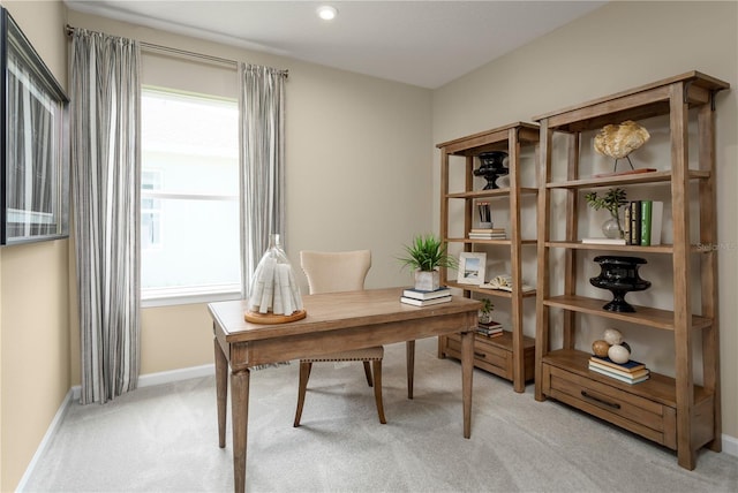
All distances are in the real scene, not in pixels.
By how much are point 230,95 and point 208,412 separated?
7.72 feet

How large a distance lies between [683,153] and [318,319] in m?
1.91

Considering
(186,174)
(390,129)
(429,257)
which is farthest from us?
(390,129)

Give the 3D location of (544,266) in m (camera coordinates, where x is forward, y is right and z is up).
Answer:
(2.64, 1.18, -0.14)

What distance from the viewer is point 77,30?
2561 millimetres

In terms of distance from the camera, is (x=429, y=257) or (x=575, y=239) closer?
(x=429, y=257)

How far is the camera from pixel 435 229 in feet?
13.8

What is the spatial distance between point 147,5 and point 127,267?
175 cm

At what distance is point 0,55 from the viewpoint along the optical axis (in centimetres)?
141

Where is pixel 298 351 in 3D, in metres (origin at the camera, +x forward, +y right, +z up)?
(1.66, -0.30, -0.45)

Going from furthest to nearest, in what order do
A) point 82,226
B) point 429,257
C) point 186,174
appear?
1. point 186,174
2. point 82,226
3. point 429,257

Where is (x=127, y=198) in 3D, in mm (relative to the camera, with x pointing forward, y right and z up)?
(2725, -1673, 331)

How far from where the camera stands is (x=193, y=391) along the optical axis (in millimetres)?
2793

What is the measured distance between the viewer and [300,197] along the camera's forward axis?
3457mm

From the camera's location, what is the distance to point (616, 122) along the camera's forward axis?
98.0 inches

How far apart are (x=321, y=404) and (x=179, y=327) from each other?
4.26 feet

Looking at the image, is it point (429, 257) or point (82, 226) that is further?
point (82, 226)

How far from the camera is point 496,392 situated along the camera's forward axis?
9.14ft

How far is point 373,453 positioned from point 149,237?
7.50ft

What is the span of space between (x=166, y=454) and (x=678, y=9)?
3705 millimetres

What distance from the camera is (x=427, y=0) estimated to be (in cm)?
254

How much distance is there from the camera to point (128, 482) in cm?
179

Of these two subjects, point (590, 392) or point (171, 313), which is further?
point (171, 313)
